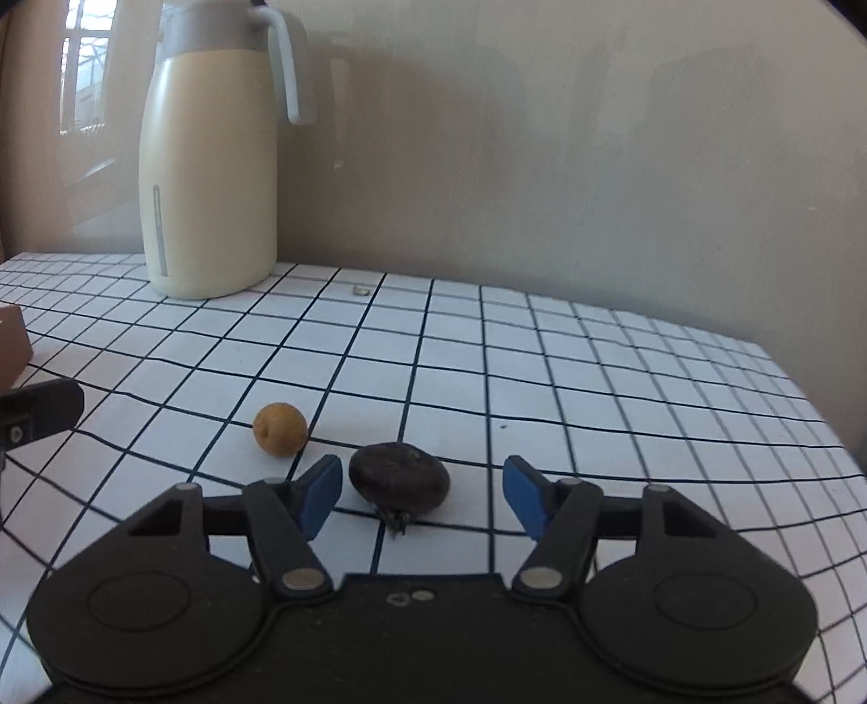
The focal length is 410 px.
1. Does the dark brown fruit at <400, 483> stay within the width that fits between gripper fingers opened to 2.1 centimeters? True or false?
false
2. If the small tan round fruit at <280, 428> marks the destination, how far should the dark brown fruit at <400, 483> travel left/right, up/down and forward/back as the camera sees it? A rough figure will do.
6 centimeters left, 2 centimeters up, 2 centimeters forward
